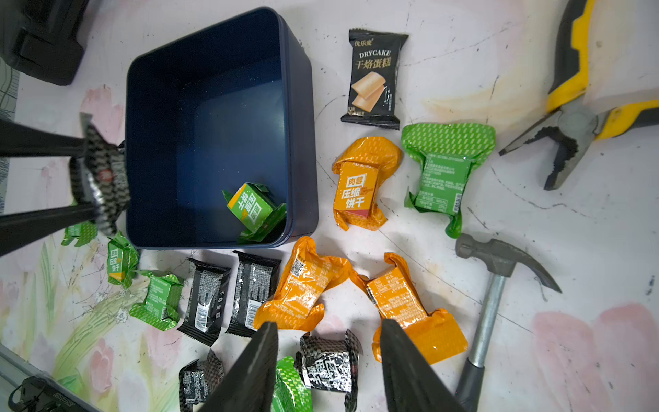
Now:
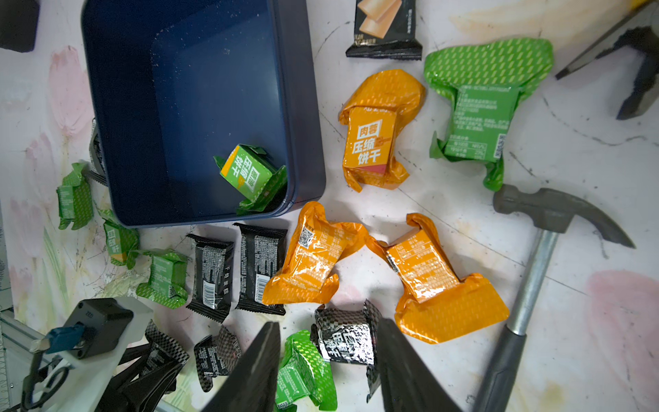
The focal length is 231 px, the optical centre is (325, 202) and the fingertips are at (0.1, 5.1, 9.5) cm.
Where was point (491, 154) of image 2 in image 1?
[451, 209]
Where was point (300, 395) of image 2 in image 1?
out of view
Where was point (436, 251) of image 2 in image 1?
[408, 286]
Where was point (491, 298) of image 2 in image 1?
[454, 331]
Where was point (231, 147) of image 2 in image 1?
[238, 184]
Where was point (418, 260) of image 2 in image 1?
[393, 294]
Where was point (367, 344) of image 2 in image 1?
[346, 372]
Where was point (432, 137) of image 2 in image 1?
[406, 191]
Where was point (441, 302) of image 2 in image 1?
[412, 334]
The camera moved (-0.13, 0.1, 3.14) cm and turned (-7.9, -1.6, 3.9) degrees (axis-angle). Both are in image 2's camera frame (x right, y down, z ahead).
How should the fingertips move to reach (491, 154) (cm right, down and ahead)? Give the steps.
Match in image 1: (451, 209)
Lens distortion: small
Corrected for the turn = (451, 209) rotated by (7.9, 1.6, -3.9) degrees = (460, 168)
Shift in x = 460 - 491 = -31 px
Pixels from centre = 460 - 325 = 135 px
Depth = (focal length * move right - pixels from centre * move ahead) / shift = (231 * (-0.13) - 135 * 3.14) / (-31) = (-30.03 - 423.9) / (-31) = -453.93 / (-31) = 14.6 cm
Right of the camera ≈ 10.5 cm
Down from the camera ≈ -2.8 cm
Offset = (right, down, depth) - fingertips = (10.5, -2.8, 14.6) - (0.1, 5.1, 9.5) = (10.4, -7.9, 5.1) cm
Is that point where the fingertips would close? no
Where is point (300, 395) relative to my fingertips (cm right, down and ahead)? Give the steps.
Match in image 1: out of view, so can't triangulate
Estimated depth ≈ 20.6 cm
Right of the camera ≈ -2.3 cm
Down from the camera ≈ 16.0 cm
Offset = (right, down, depth) - fingertips = (-2.3, 16.0, 20.6) - (0.1, 5.1, 9.5) = (-2.4, 10.9, 11.1) cm
Is that point where the fingertips would close? no
